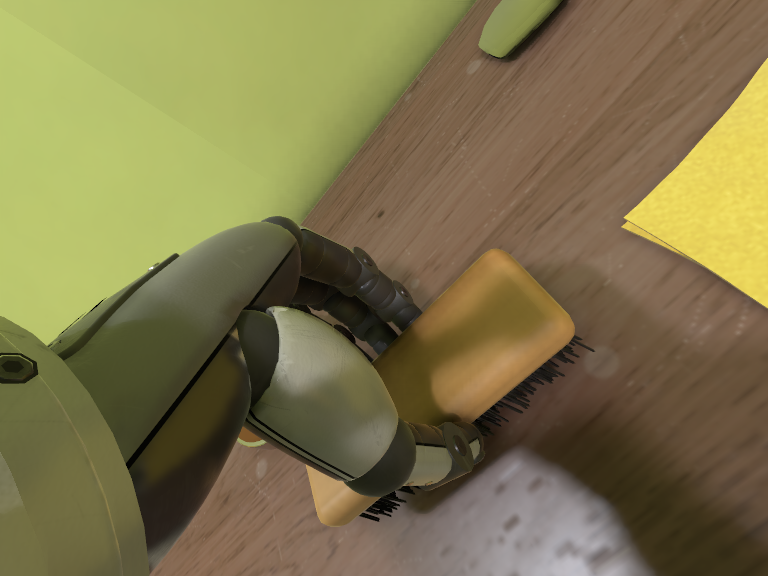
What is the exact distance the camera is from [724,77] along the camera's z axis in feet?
0.528

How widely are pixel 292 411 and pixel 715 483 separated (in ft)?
0.405

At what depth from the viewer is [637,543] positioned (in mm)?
126

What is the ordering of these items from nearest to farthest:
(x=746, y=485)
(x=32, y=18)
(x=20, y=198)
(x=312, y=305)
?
(x=746, y=485), (x=312, y=305), (x=32, y=18), (x=20, y=198)

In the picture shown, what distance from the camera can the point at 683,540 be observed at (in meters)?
0.120

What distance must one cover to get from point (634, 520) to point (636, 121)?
0.153m

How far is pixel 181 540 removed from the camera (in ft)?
0.939

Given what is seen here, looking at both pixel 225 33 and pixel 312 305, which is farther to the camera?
pixel 225 33

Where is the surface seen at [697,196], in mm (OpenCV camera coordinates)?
(110, -32, 148)

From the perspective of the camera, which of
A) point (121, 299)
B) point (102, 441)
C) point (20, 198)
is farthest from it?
point (20, 198)

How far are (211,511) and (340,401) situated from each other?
25.5 centimetres

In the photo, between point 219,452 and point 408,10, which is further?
point 408,10

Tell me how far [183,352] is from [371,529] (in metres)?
0.163

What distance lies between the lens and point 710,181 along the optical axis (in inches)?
5.79

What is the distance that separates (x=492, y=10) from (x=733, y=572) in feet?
1.006

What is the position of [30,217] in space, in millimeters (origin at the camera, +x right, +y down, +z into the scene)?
(-226, -45, 270)

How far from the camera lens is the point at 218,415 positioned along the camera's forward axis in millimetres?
62

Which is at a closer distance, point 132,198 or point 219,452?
point 219,452

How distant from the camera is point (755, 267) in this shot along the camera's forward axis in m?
0.130

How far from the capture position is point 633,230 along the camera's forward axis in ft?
0.525

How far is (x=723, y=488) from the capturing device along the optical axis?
0.118m

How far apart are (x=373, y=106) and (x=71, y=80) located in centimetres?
18.6

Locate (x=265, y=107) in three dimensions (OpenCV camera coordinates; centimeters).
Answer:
(-8.0, -12.2, 28.6)
